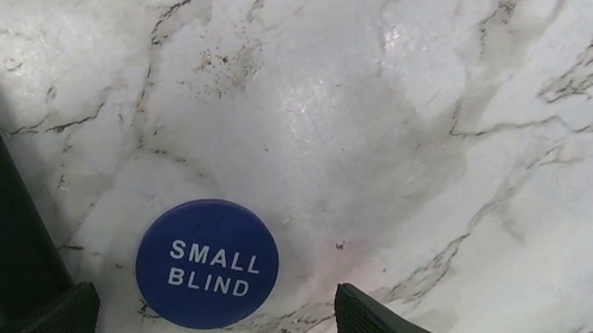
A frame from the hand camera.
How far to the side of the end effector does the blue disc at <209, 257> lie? left by 0.2 cm
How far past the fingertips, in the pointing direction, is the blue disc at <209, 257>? roughly 1.3 cm
